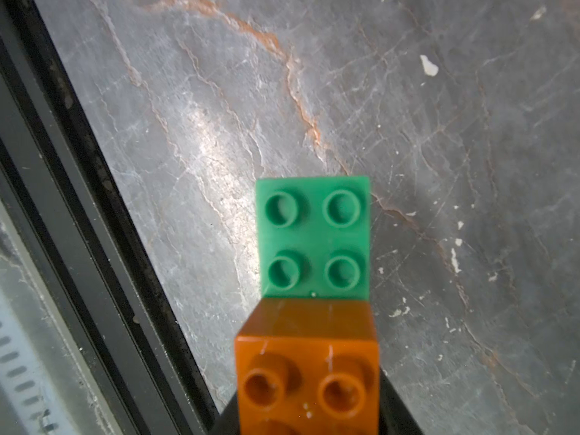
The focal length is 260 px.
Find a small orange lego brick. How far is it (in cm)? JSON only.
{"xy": [307, 357], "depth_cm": 5.7}
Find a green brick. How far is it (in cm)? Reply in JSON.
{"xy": [318, 260], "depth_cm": 7.3}
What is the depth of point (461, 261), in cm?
14.5
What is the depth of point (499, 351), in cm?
15.1
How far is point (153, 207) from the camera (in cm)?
15.5
